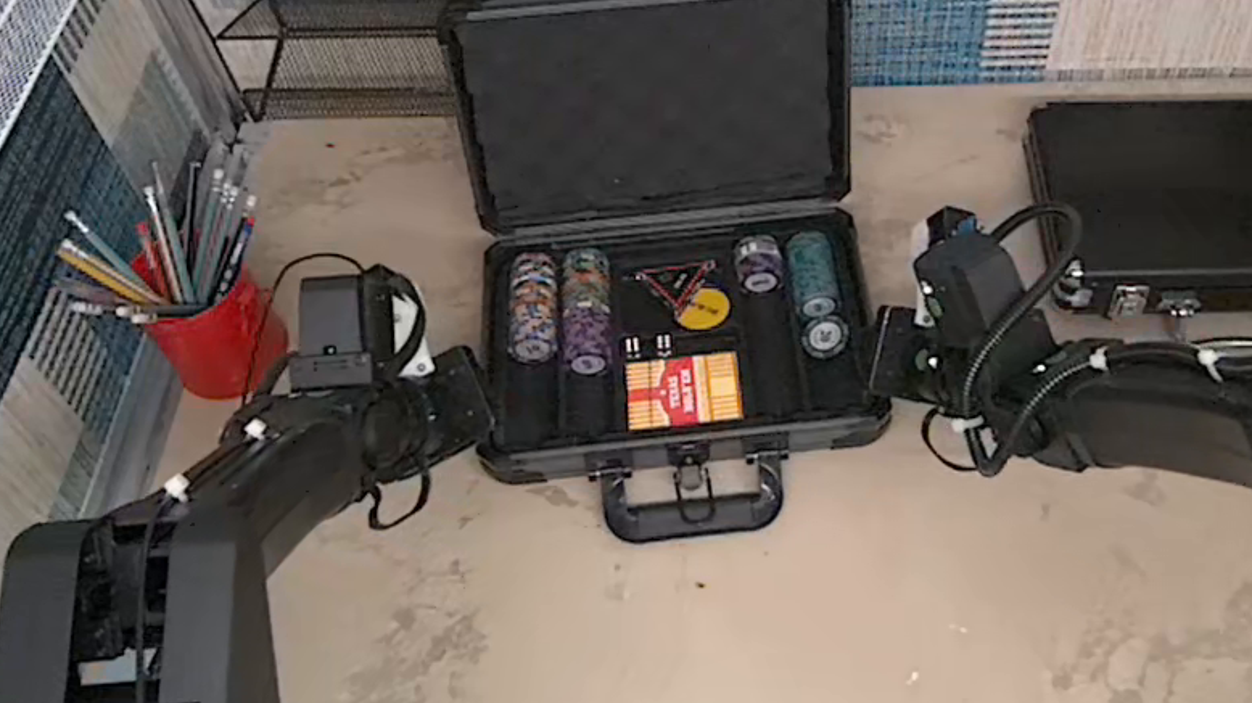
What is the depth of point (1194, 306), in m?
1.034
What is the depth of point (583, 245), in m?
1.061
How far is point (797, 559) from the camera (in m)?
0.931
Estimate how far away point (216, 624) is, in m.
0.470
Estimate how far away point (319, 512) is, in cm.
63.5
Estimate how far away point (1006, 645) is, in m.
0.889
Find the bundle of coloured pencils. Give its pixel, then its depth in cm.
(189, 248), 97.8 cm
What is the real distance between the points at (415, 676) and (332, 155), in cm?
53.4
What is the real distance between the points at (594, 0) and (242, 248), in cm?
33.8
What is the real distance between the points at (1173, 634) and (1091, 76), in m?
0.596
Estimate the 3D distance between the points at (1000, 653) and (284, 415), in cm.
52.8
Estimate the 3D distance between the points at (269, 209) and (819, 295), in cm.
53.5
